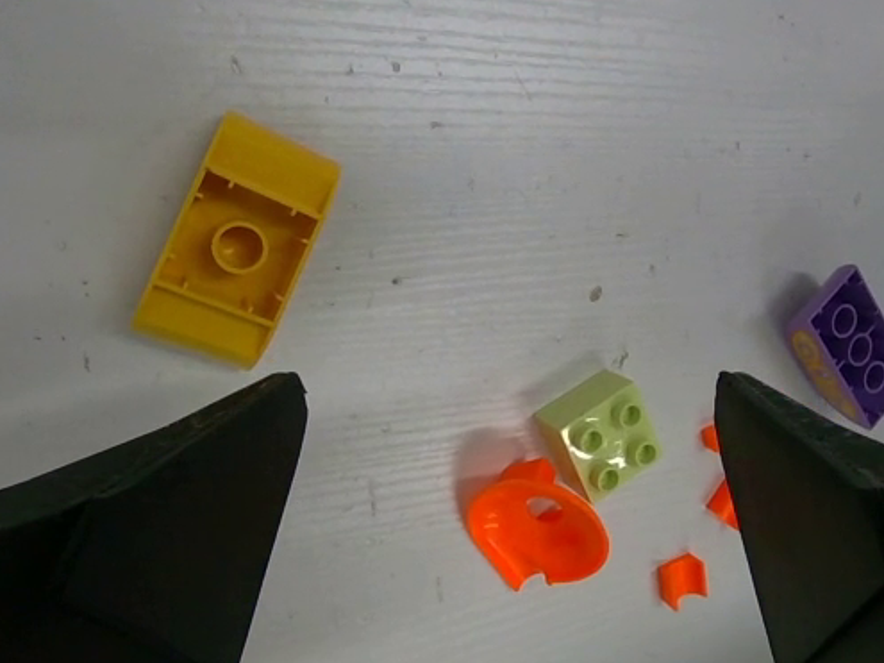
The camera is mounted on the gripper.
- Printed on a clear overhead transparency and flipped over, which side of the pale green brick @ (595, 428) would the purple brick @ (842, 342) show up on, left or right?
- Left
- If the pale green brick @ (595, 428) tows the purple brick @ (842, 342) behind it, which way is the pair heading in the image, left or right?
- Left
